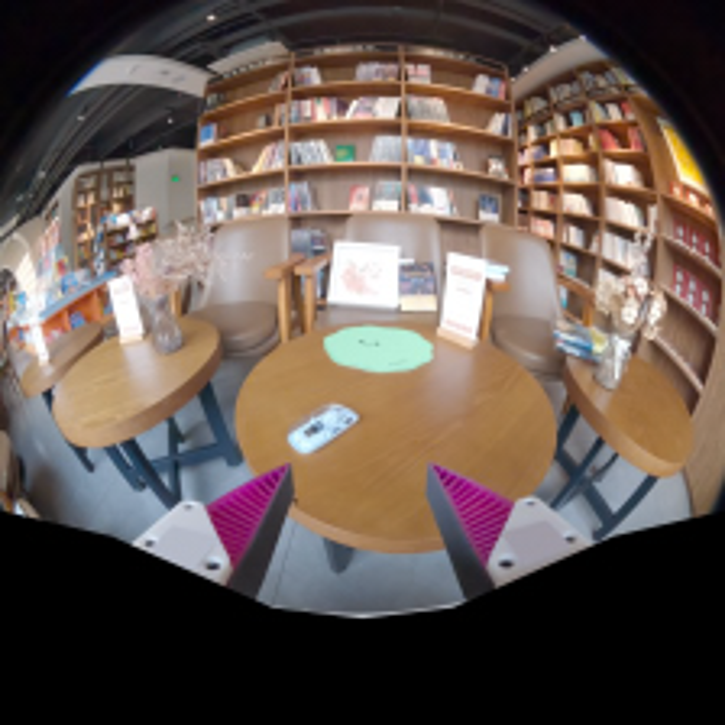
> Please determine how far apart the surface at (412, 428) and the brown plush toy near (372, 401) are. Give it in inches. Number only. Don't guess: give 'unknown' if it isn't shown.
unknown
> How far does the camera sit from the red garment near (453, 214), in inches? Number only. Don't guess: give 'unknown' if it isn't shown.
unknown
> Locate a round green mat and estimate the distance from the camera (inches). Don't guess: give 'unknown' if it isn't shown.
(380, 351), 25.2 inches
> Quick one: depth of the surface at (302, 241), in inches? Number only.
81.4
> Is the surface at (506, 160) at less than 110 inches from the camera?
yep
